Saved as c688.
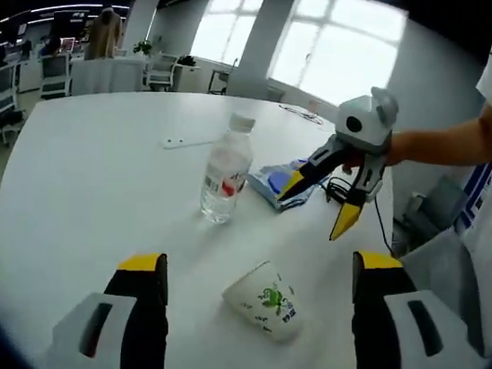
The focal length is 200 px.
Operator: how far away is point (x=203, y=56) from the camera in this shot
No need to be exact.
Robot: 360 centimeters
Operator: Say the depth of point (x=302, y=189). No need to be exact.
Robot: 28 centimeters
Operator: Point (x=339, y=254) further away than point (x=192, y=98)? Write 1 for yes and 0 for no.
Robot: 0
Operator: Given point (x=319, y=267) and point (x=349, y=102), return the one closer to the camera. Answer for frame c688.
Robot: point (x=349, y=102)
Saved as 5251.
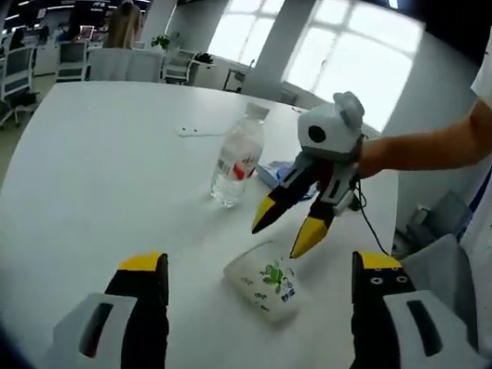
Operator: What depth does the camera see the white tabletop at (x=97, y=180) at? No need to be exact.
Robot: 26 centimeters
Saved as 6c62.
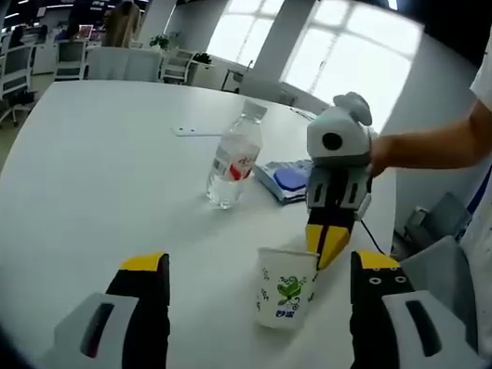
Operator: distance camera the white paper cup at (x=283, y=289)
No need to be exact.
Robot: 16 centimeters
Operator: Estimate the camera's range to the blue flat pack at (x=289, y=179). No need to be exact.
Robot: 47 centimeters
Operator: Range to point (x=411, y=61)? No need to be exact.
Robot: 140 centimeters
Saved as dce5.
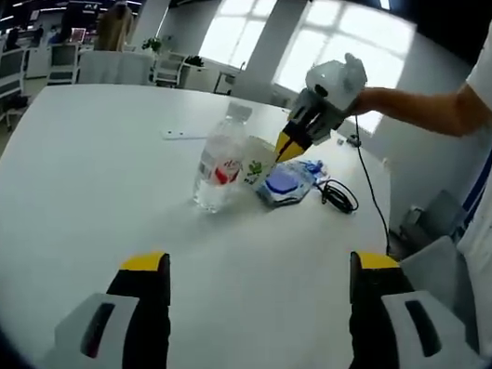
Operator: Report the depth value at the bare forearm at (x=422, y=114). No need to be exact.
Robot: 23 centimeters
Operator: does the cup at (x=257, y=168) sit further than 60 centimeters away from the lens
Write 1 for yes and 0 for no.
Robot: 0
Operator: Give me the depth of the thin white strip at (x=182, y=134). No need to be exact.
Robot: 52 centimeters
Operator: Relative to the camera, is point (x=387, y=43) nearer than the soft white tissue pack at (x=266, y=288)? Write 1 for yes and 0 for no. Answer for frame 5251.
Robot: 0
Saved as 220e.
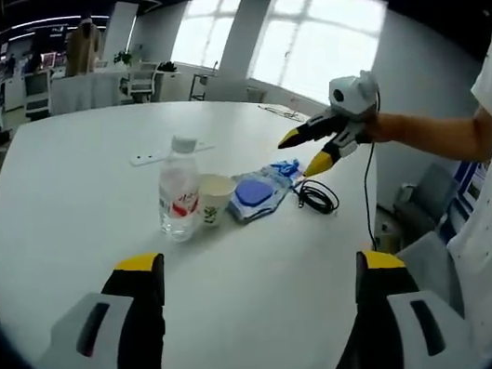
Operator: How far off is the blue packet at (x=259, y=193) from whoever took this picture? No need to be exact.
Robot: 47 centimeters
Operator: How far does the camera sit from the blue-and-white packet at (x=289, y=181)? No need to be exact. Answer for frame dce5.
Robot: 48 centimeters
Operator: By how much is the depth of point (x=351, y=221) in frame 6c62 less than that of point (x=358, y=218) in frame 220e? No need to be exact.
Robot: 31 centimeters
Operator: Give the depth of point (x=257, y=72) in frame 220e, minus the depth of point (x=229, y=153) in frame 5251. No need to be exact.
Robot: 242 centimeters
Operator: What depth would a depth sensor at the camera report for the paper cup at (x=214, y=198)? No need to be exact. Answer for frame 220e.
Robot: 31 centimeters
